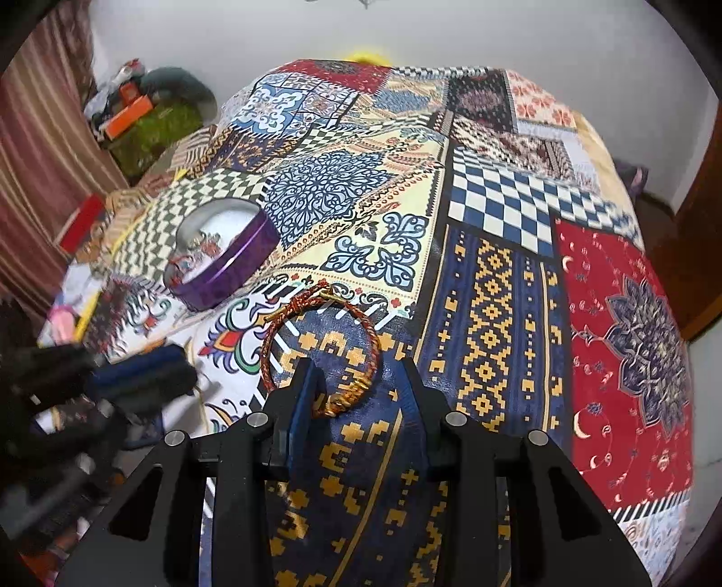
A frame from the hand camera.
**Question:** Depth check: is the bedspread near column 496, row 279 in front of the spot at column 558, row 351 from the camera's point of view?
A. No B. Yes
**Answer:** A.

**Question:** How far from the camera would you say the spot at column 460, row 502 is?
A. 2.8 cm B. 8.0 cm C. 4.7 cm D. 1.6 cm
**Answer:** C.

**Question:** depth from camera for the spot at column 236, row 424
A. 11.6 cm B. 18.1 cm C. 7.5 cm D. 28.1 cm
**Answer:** C.

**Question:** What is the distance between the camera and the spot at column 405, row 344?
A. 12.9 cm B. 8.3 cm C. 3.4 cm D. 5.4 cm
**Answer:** A.

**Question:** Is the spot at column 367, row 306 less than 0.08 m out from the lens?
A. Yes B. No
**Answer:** B.

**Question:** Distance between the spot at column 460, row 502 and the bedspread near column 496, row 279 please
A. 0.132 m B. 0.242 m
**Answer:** A.

